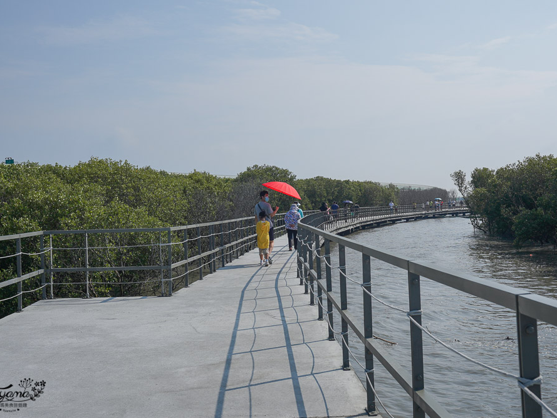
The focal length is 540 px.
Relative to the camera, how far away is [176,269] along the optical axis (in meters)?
24.1

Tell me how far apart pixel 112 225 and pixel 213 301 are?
24.8 feet

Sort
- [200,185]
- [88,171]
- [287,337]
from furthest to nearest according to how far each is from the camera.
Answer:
[200,185], [88,171], [287,337]

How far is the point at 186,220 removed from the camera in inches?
1066

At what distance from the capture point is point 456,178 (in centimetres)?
6443

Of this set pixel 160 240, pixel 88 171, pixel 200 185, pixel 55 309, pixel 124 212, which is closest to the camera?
pixel 55 309

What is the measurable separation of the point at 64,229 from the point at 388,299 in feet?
29.6

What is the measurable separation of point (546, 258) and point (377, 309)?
16138 millimetres

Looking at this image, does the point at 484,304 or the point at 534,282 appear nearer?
the point at 484,304

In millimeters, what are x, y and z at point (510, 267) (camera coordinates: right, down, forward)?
(9745, 2470, 22642)

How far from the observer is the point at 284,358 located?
17.4 feet

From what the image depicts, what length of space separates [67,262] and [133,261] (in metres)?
1.80

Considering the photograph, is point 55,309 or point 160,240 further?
point 160,240

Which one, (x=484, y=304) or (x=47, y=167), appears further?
(x=47, y=167)

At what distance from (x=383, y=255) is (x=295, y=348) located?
2598mm

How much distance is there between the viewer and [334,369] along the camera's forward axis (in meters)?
4.94

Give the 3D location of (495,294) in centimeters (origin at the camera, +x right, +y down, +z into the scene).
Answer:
(74, 29, 183)

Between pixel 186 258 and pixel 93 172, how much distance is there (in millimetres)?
18702

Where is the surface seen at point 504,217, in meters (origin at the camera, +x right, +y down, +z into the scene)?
(15.38, 0.55, 36.72)

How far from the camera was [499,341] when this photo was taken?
10107 mm

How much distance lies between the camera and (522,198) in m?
34.2

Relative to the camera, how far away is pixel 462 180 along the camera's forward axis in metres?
64.3

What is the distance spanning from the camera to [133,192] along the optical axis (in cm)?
2561
